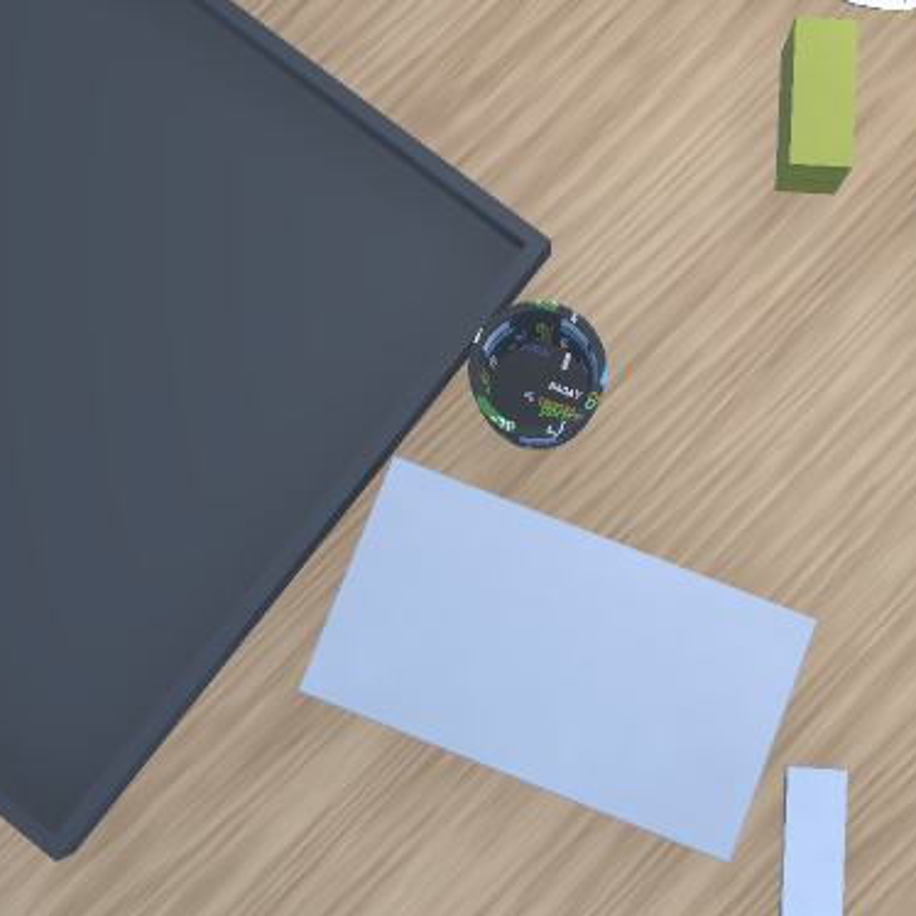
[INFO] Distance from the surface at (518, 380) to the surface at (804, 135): 15.4cm
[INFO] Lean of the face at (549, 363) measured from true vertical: 90 deg
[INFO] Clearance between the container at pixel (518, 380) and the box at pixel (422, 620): 2.3cm
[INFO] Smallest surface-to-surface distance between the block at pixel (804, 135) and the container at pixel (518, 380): 10.9cm
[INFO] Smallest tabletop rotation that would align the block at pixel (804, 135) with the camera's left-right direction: 86 deg
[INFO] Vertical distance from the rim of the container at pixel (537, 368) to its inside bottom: 4.4cm
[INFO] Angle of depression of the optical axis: 81 deg
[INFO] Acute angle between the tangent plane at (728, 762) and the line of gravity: 90 deg
